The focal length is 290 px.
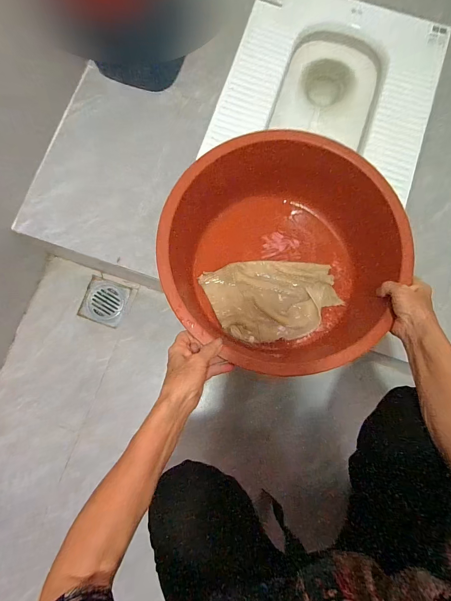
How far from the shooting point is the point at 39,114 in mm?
665

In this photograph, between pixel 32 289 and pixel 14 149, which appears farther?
pixel 32 289

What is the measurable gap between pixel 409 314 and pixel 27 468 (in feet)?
2.62

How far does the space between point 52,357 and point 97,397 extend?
0.14 m

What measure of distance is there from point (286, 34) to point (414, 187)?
435mm

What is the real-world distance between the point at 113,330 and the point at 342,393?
55.4 cm

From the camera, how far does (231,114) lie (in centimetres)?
65.4

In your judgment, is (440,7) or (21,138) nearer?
(21,138)

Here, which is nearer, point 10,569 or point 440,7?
point 10,569

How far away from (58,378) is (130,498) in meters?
0.46

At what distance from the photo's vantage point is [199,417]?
0.63 meters

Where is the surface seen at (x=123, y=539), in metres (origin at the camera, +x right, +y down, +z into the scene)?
(-0.106, 0.248, 0.280)

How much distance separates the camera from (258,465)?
0.60 meters

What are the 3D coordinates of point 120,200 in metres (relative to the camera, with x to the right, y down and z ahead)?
(-0.217, -0.203, 0.609)

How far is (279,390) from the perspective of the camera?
2.124 ft

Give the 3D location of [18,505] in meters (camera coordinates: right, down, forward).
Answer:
(-0.446, 0.445, 0.587)

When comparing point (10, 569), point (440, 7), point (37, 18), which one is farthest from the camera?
point (440, 7)

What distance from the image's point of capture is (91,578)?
0.801ft

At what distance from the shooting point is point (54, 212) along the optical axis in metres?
0.60

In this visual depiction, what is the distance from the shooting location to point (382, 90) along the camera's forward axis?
670 millimetres

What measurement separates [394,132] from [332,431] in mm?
663

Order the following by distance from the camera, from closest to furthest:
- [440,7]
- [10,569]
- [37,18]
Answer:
[10,569]
[37,18]
[440,7]

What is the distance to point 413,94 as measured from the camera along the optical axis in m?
0.66
